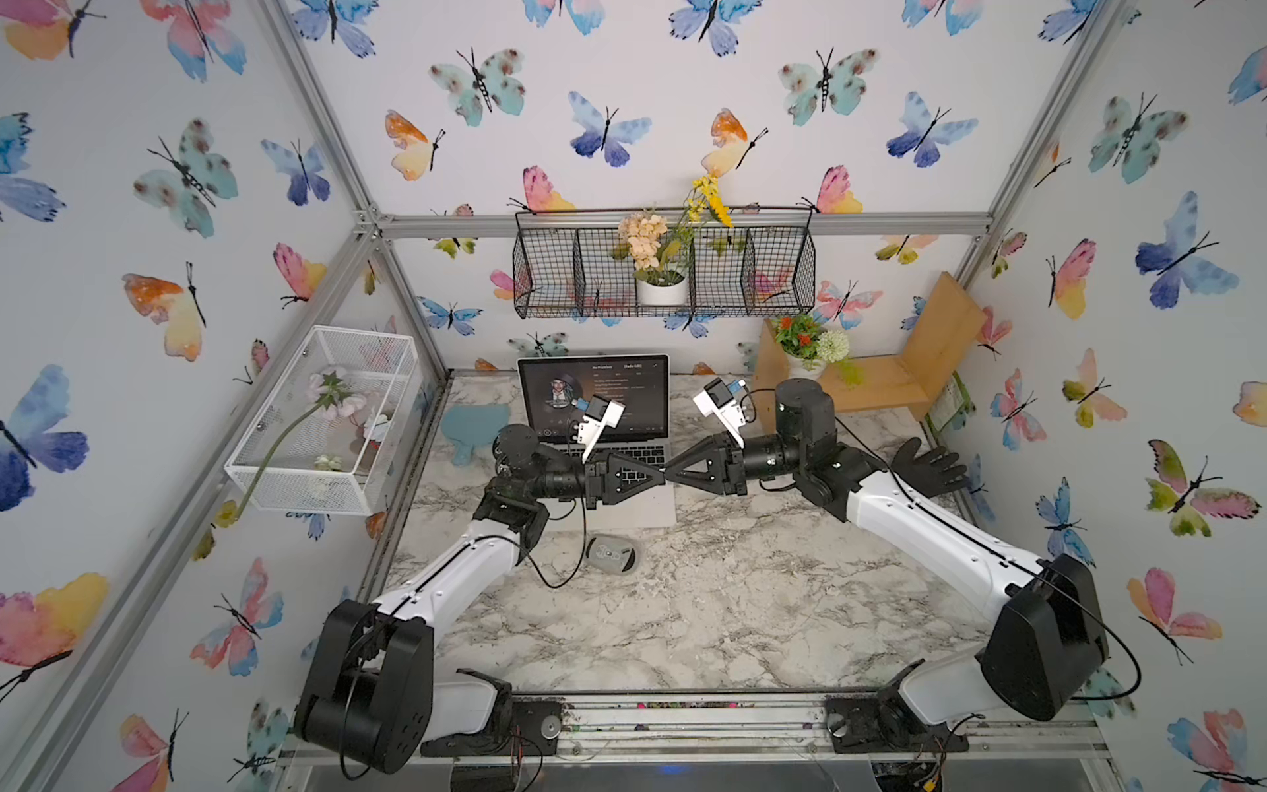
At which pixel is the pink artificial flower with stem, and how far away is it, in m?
(330, 391), 0.734 m
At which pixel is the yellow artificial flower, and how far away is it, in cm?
(705, 188), 82.7 cm
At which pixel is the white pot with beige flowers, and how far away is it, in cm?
(660, 270), 91.0 cm
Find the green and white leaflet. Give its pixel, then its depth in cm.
(953, 396), 112.0 cm
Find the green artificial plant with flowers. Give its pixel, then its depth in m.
(800, 335), 0.974 m
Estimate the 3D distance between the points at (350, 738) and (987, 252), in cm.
123.3
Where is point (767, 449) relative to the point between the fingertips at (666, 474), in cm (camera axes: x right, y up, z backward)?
13.2, 3.5, 2.8
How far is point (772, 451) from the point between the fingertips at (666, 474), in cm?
14.4
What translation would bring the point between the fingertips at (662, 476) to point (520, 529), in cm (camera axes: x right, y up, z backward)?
-17.3, -5.6, 8.0
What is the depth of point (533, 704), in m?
0.770
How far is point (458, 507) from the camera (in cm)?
100.2
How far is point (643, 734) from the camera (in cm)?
75.0
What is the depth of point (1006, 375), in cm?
94.6
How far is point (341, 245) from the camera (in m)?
0.897
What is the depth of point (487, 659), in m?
0.823
